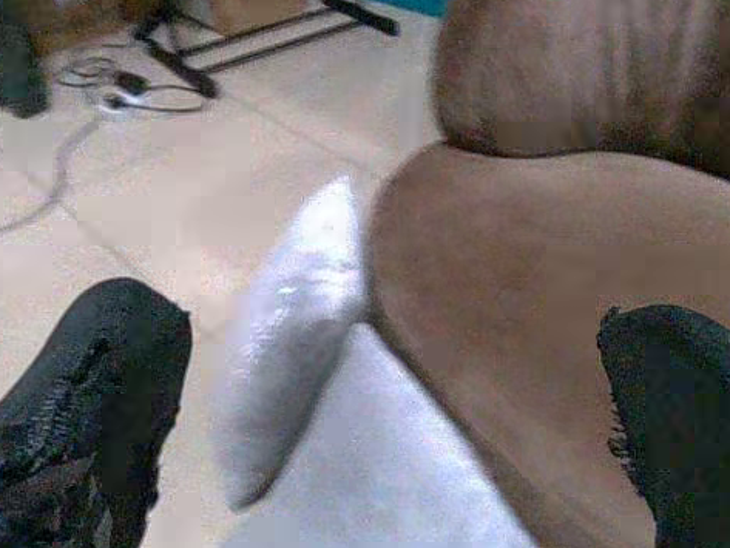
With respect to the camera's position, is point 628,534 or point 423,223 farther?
point 423,223

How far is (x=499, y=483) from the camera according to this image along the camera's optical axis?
0.557 m

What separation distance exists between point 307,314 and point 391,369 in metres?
0.108

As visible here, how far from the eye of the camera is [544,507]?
0.528 meters

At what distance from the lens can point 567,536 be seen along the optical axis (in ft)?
1.715

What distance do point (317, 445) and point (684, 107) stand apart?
621 mm

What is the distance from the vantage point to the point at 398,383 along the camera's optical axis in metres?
0.612

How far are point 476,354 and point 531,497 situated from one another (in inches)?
5.13

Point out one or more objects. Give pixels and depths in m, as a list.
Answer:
- upright pillow (295, 324): 0.670 m

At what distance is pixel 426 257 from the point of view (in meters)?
0.672

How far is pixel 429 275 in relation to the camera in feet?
2.148

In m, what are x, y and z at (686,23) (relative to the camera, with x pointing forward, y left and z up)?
(0.757, -0.386, 0.301)

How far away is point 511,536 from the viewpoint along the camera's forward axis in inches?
20.12

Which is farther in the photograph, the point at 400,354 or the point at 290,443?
the point at 290,443

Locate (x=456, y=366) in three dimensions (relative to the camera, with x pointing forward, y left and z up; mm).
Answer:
(591, -85, -86)

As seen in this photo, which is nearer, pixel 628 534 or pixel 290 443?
pixel 628 534

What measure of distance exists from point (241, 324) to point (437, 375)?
0.938 feet

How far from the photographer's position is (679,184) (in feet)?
2.588
